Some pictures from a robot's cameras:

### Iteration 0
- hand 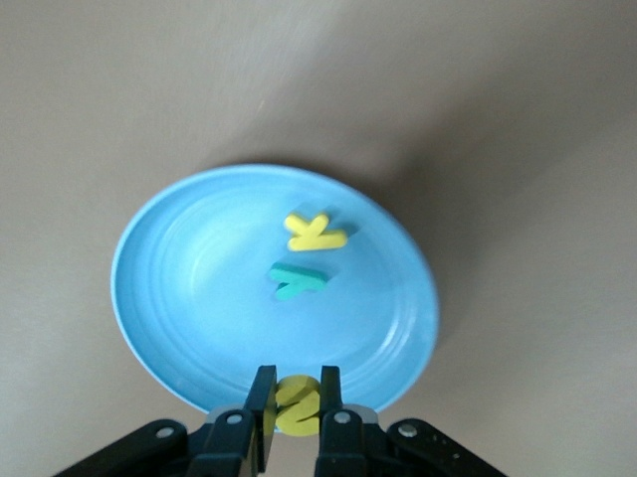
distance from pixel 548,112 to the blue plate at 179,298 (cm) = 23.9

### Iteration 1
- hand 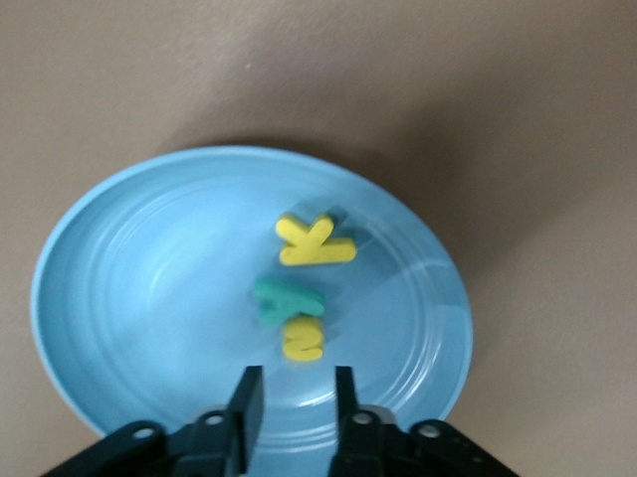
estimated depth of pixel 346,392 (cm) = 13.6
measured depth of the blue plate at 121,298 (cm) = 18.3
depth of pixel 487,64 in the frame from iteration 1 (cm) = 14.8
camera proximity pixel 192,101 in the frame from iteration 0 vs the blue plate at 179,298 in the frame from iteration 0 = pixel 192,101 in the frame from iteration 0
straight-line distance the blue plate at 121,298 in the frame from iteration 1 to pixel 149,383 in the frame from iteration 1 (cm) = 5.2
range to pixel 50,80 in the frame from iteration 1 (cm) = 15.2
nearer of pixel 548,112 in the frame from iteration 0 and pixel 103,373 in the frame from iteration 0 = pixel 548,112 in the frame from iteration 0
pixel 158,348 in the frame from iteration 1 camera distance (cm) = 19.6
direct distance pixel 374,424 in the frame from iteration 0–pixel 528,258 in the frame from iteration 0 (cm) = 15.9
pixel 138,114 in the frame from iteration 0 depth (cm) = 21.1
